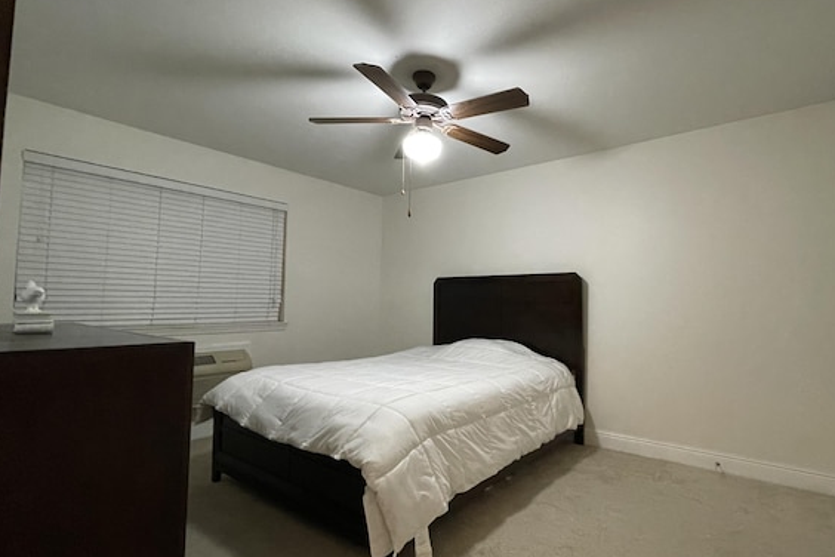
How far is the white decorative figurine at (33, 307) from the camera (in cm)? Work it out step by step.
Edge pixels: (31, 280), (31, 334)
Real size ≈ 14.7 cm
Size in pixels = 334 − 280 = 54 px
Focal length ≈ 430 px
Depth = focal length × real size / size in pixels = 430 × 14.7 / 54 = 117.1 cm
